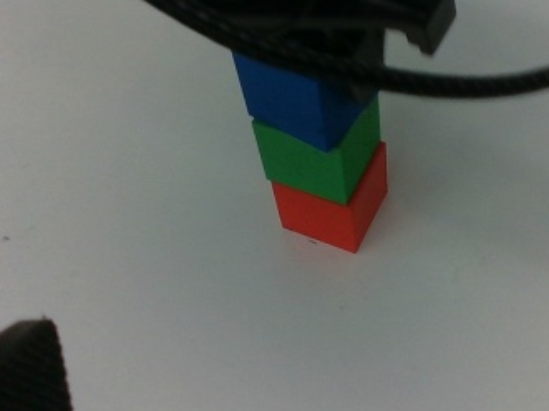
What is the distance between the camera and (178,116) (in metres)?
0.512

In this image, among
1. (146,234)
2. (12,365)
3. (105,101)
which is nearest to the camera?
(12,365)

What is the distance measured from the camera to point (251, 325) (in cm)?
42.7

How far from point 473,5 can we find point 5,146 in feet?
1.126

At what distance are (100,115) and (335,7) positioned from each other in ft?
0.945

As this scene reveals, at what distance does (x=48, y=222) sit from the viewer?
48.2 centimetres

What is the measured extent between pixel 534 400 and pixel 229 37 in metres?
0.251

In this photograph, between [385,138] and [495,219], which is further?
[385,138]

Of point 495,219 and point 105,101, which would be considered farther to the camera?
point 105,101

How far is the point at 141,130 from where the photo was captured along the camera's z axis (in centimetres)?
51.0

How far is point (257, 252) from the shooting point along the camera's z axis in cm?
45.1

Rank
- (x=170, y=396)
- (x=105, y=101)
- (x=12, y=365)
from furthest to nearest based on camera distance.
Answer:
(x=105, y=101)
(x=170, y=396)
(x=12, y=365)

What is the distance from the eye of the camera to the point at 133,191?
0.486 m

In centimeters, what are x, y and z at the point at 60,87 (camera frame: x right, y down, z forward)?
(-15.0, -8.4, 54.0)

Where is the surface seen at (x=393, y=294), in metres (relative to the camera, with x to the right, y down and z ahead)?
(0.068, 0.050, 0.425)

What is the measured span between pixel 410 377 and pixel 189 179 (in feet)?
0.611

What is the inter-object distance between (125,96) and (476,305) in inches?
10.92

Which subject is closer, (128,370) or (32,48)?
(128,370)

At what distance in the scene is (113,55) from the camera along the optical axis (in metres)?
0.550

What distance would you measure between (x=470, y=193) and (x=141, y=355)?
0.215 metres

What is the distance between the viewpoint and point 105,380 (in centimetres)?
42.3

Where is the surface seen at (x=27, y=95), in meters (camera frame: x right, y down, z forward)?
(-0.173, -0.078, 0.540)

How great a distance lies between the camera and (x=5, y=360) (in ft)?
0.345
